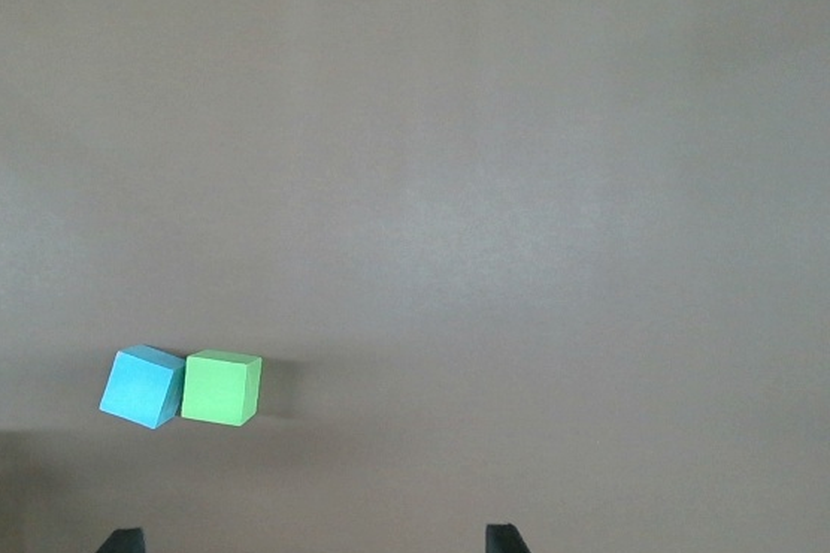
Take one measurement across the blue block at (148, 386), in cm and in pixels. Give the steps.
True size ~ 6.9 cm
Endpoints: (111, 374), (180, 397)
Size in pixels = sqrt((180 - 111)**2 + (397 - 374)**2) = 73 px
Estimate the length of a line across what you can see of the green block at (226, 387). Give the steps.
True size ~ 6.9 cm
Endpoints: (185, 382), (257, 391)
Size in pixels = sqrt((257 - 185)**2 + (391 - 382)**2) = 73 px
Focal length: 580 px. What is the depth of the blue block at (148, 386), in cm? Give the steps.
Depth = focal length * true size / size in pixels = 580 * 6.9 / 73 = 54.8 cm
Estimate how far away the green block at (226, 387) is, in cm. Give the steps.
Depth = focal length * true size / size in pixels = 580 * 6.9 / 73 = 54.8 cm
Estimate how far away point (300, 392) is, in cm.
60.8
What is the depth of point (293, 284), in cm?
60.1
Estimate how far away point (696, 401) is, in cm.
59.0
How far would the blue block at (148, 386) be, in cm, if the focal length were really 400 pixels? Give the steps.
Depth = focal length * true size / size in pixels = 400 * 6.9 / 73 = 37.8 cm
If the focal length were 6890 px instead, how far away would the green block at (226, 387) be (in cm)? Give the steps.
Depth = focal length * true size / size in pixels = 6890 * 6.9 / 73 = 651.2 cm
